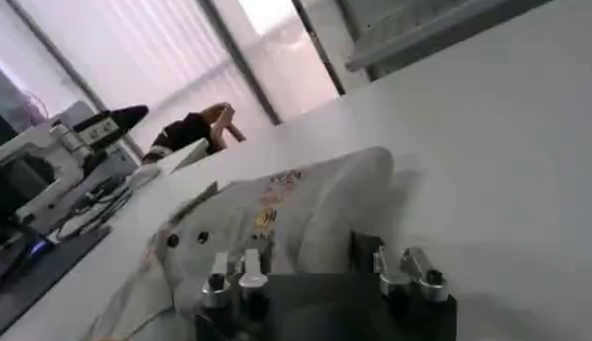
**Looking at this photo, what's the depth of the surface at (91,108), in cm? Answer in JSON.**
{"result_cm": 246.9}

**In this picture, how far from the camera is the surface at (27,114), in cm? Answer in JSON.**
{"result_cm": 251.1}

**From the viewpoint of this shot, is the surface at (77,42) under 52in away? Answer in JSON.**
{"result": false}

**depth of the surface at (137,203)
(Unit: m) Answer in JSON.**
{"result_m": 0.762}

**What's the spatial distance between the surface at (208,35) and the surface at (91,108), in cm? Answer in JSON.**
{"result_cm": 121.4}

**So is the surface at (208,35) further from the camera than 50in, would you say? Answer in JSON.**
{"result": true}

